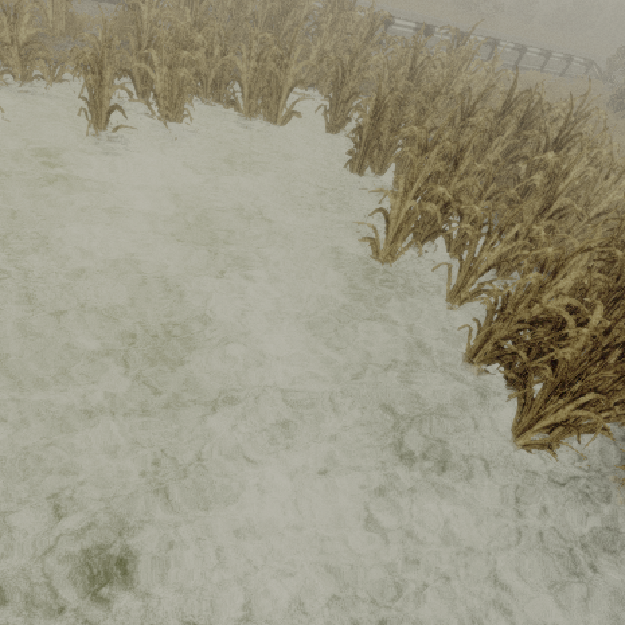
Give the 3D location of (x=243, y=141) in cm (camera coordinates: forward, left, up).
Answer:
(837, 137, 330)

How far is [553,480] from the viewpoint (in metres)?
4.36

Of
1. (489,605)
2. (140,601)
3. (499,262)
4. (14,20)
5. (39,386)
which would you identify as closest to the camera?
(140,601)

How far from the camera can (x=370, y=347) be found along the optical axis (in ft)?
16.8

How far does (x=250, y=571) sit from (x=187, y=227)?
14.6 feet

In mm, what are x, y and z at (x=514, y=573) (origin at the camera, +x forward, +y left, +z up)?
(3604, -1606, -2114)

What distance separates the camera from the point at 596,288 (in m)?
4.94

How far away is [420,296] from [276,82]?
190 inches

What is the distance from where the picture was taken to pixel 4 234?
15.9ft

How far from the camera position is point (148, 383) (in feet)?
13.2

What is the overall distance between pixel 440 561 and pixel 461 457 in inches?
41.3

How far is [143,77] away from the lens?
282 inches

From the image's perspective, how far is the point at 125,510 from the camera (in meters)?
3.17

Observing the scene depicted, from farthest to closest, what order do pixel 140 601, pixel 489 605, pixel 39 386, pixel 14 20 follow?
pixel 14 20 > pixel 39 386 > pixel 489 605 > pixel 140 601

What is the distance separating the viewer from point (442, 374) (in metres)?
5.05

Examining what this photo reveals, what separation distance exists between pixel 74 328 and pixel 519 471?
4668 millimetres

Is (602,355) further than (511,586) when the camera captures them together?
Yes

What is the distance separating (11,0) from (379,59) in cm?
688

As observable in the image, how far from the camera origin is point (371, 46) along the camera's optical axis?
10137mm

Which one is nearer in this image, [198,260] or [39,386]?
[39,386]

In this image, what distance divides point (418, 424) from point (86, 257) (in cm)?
427

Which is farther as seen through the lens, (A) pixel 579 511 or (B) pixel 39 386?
(A) pixel 579 511
